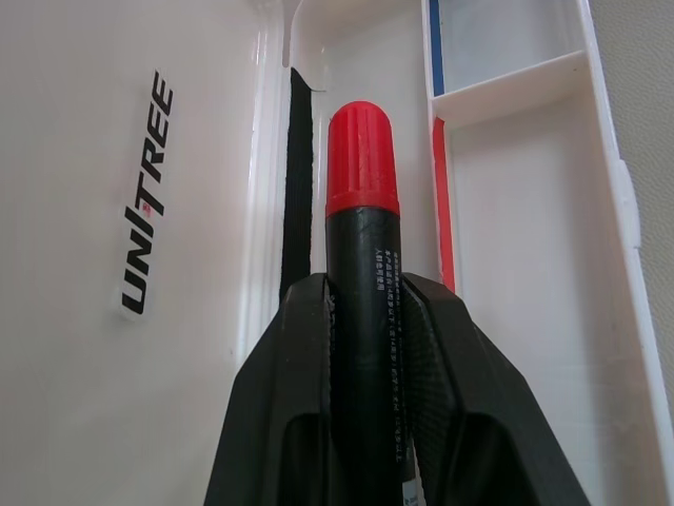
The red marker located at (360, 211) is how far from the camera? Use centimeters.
Roughly 9.4 cm.
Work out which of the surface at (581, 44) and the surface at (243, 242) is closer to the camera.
Closer: the surface at (581, 44)
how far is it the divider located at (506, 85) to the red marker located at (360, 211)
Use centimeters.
Around 5.6 cm, point to point.
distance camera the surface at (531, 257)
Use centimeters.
About 10.6 cm from the camera.
